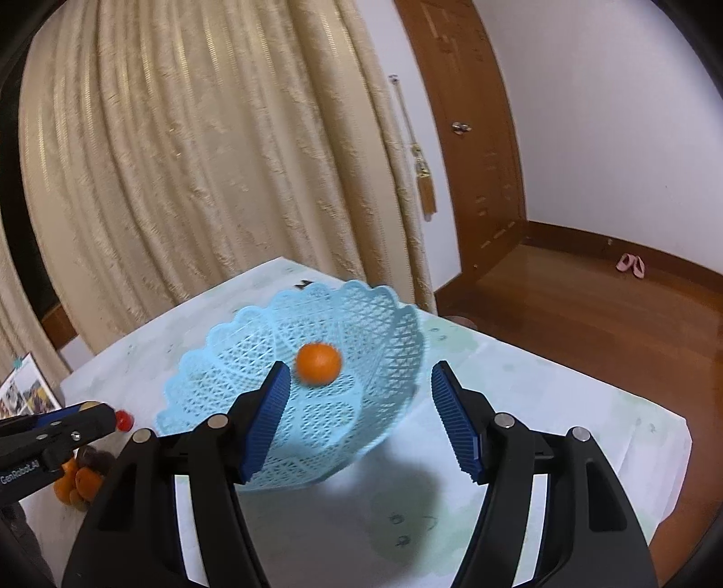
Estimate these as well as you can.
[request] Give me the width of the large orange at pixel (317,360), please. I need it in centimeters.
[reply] 3.7 centimeters
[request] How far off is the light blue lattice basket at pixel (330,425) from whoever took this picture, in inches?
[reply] 7.4 inches
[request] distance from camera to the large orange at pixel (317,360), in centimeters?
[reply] 20.8 centimeters
